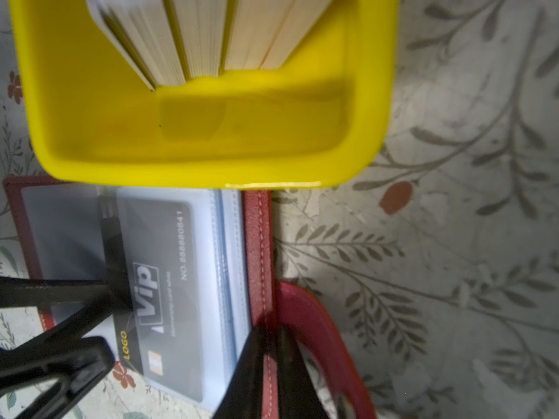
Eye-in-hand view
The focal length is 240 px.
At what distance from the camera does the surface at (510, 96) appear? 6.2 cm
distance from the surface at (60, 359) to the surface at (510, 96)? 15.4 cm
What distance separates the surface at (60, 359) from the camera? 7.8 cm
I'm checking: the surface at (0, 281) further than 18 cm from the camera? no
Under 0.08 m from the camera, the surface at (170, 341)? no
